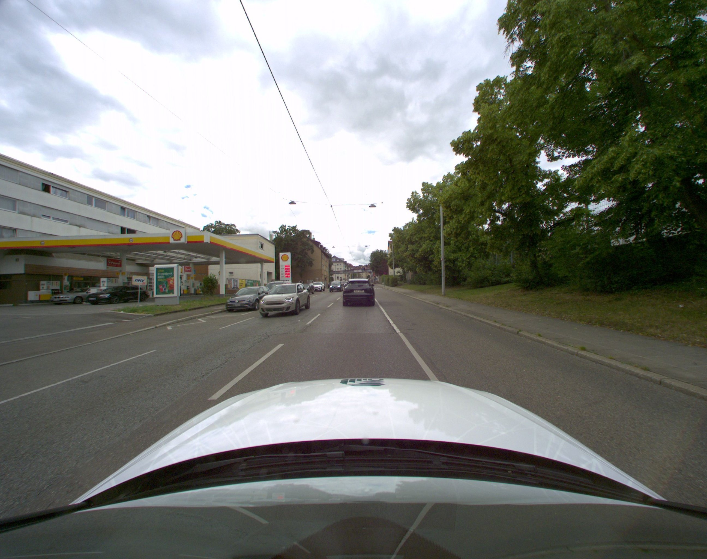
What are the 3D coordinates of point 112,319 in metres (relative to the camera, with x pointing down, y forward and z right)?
(1.85, 11.91, -11.09)

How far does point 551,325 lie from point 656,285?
5.06 meters

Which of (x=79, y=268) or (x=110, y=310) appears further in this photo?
(x=79, y=268)

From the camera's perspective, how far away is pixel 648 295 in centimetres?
864

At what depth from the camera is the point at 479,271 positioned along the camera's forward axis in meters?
21.2

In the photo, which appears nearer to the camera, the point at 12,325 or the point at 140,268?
the point at 12,325

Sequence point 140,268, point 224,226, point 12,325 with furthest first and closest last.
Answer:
point 224,226, point 140,268, point 12,325

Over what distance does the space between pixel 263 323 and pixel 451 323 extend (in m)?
6.99

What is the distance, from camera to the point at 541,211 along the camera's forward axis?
12608mm

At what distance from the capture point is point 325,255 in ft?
255

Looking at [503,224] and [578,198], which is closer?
[578,198]

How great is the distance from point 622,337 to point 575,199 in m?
5.71

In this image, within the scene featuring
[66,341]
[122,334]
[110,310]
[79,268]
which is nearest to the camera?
[66,341]

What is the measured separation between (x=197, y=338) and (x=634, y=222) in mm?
14063

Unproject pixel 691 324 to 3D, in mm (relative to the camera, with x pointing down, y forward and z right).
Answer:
(1007, 5783, 7279)

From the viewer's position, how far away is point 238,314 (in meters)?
14.0

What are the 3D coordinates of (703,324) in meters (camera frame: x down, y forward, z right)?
(0.98, 5.71, 7.45)

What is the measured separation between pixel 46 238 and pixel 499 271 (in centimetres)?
3687

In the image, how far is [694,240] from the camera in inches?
320

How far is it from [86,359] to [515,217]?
1779cm

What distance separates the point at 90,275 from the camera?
28.6 meters

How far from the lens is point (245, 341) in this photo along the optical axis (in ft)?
23.5

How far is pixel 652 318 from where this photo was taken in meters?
6.65
